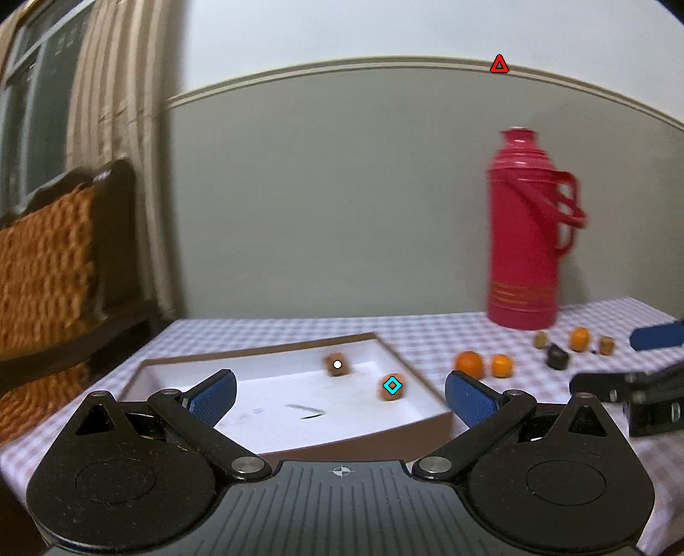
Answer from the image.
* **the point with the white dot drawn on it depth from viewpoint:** 16.1 in
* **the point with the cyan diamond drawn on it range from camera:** 13.6 in
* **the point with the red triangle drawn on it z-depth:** 20.5 in
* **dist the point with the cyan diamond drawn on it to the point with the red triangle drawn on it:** 28.3 in
